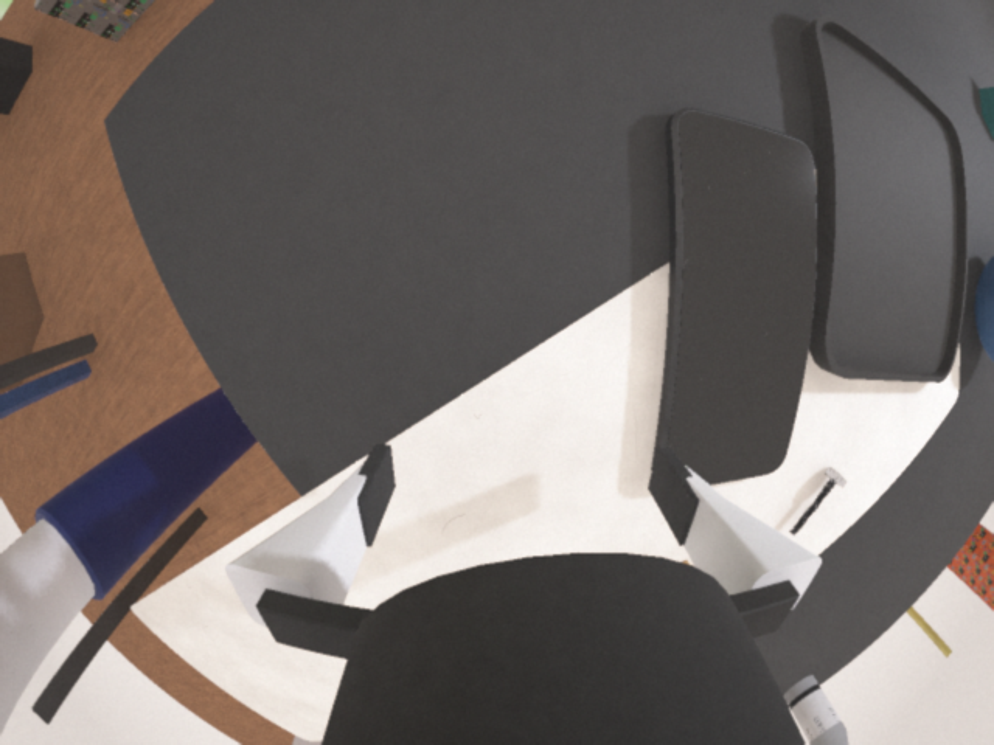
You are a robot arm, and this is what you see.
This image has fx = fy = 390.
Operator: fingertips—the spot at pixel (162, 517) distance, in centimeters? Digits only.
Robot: 35
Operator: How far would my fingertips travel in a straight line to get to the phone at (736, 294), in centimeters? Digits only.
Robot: 9
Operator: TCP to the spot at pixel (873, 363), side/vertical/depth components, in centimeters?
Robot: 18 to the right; 3 up; 2 forward
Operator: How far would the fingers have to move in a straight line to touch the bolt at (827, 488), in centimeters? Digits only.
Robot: 17
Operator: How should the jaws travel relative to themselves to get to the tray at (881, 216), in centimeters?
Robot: 18 to the right; 10 up; 2 forward
